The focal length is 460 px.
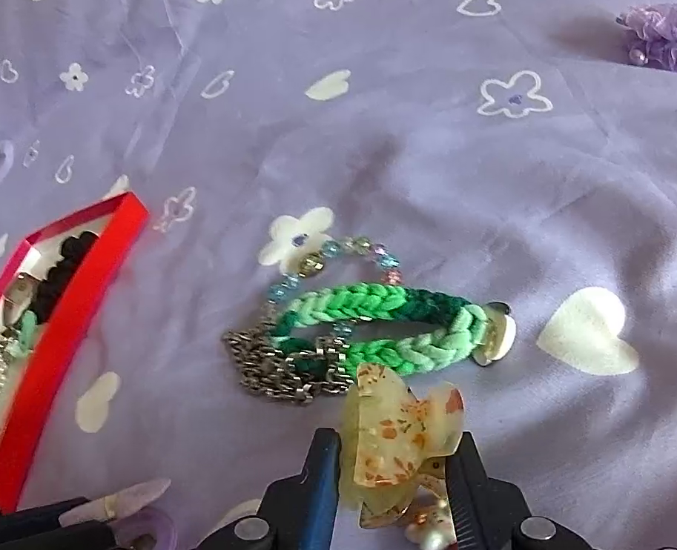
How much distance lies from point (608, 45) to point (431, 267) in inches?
8.52

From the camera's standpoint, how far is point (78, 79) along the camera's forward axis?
1.680 ft

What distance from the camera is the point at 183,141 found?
1.260 ft

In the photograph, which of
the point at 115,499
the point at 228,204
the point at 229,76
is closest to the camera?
the point at 115,499

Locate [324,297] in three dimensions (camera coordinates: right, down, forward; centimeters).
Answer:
(-0.5, 0.8, 17.3)

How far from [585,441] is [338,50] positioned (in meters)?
0.342

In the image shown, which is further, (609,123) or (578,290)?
(609,123)

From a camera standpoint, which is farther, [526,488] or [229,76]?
[229,76]

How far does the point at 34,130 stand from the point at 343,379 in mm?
677

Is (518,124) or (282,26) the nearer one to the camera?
(518,124)

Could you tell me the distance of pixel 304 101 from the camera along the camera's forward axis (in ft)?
1.052

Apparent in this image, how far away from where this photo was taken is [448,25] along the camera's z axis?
315mm

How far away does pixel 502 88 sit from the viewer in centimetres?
24.1

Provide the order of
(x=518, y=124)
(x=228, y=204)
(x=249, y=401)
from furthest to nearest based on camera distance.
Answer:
(x=228, y=204)
(x=518, y=124)
(x=249, y=401)

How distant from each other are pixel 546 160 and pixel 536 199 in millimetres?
27

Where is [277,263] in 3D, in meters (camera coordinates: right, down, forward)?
(-0.030, -0.006, 0.227)

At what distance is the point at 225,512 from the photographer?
14.5 cm

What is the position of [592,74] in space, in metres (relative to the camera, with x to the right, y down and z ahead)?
(0.144, -0.123, 0.222)

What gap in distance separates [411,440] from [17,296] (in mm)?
436

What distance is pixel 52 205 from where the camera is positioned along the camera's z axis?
0.471m

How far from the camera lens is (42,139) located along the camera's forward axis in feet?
1.810

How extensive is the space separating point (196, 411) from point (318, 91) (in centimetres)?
24.0

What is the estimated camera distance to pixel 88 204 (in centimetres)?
43.3
